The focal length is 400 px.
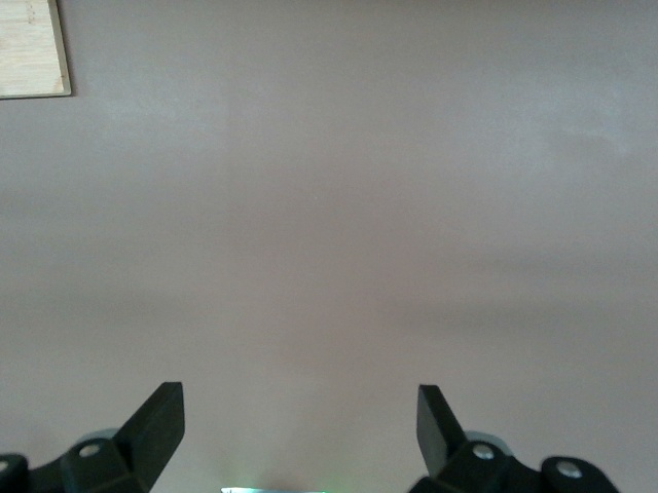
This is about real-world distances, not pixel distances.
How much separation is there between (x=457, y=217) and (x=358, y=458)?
1.452 feet

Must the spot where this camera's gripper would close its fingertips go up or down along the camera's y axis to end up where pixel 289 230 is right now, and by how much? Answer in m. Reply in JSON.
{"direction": "up", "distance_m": 0.086}

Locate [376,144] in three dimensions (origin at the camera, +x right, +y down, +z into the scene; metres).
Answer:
(0.064, -0.148, 0.567)

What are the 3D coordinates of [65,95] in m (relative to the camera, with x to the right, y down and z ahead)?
(-0.375, -0.216, 0.555)

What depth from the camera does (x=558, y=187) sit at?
0.576 metres

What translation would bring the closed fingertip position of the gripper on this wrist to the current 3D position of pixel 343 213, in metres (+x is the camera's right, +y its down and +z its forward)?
(0.029, -0.111, 0.426)

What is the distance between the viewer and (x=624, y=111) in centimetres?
55.2

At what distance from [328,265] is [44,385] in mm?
521

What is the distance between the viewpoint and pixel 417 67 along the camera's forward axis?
543 mm

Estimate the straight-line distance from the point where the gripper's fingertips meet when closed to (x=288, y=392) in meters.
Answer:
0.528

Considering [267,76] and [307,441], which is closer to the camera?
[267,76]

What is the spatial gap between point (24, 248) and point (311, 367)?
48.3 centimetres

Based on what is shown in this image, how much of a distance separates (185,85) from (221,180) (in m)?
0.138

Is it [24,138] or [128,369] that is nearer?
[24,138]

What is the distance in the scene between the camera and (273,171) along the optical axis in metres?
0.578

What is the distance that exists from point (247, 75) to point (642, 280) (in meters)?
0.663

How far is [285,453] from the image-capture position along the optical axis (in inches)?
26.87

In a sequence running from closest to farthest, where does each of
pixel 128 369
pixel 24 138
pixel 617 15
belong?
pixel 617 15
pixel 24 138
pixel 128 369

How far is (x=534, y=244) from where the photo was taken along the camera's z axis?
595 millimetres

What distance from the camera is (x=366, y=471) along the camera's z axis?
68.8 cm

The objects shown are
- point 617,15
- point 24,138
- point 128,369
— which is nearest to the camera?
point 617,15

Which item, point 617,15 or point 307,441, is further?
point 307,441

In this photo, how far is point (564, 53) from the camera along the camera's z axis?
0.536 metres

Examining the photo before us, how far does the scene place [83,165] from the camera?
58.0cm

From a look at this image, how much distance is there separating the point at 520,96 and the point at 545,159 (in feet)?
0.319

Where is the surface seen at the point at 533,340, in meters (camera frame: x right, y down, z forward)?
(0.321, 0.147, 0.629)

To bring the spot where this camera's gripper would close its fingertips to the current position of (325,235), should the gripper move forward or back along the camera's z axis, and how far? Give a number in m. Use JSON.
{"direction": "forward", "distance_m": 0.434}
